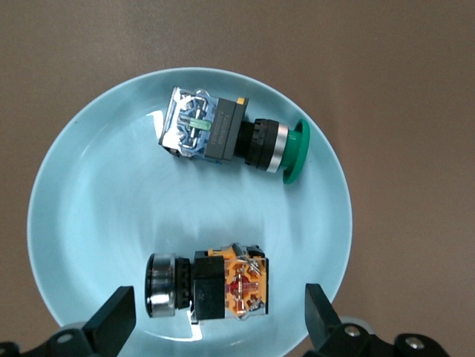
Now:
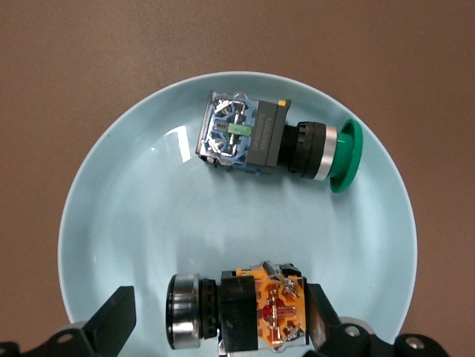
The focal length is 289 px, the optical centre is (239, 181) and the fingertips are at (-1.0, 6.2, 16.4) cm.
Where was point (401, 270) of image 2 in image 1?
[338, 251]
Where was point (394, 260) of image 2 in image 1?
[333, 243]
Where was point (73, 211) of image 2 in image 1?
[42, 192]
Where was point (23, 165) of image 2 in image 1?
out of view
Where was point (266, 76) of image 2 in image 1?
[228, 73]
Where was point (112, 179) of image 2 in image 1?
[80, 163]
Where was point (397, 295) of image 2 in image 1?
[333, 272]
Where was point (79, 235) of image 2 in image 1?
[47, 212]
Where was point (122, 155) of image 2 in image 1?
[89, 141]
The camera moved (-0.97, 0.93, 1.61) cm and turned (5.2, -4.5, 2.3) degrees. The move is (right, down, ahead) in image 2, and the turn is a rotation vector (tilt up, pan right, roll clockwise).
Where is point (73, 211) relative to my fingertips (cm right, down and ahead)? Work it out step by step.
In image 1: (42, 192)
Lens distortion: small
Without the rotation = (42, 192) rotated by (-5.2, 4.5, -2.3) degrees = (73, 224)
Parallax in y = 224 - 211 = 13 px
Pixels from centre = 224 - 181 = 43 px
Depth = (focal length * move down - pixels from centre * move ahead) / parallax = (289 * 0.93 - 43 * 1.61) / 13 = (268.77 - 69.23) / 13 = 199.54 / 13 = 15.3 cm
Right of the camera ≈ -8.9 cm
Down from the camera ≈ 1.6 cm
Offset = (right, down, depth) - fingertips = (-8.9, 1.6, 15.3) - (-1.0, 6.2, 16.4) = (-7.9, -4.6, -1.1) cm
Is that point where the fingertips would close? no
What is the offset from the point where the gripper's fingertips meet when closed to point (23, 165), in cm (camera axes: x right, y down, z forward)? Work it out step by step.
In image 1: out of view, so can't triangulate
Depth by eye ≈ 16.5 cm
Right of the camera ≈ -12.5 cm
Down from the camera ≈ -0.9 cm
Offset = (right, down, depth) - fingertips = (-12.5, -0.9, 16.5) - (-1.0, 6.2, 16.4) = (-11.5, -7.1, 0.1) cm
Is that point where the fingertips would close? no
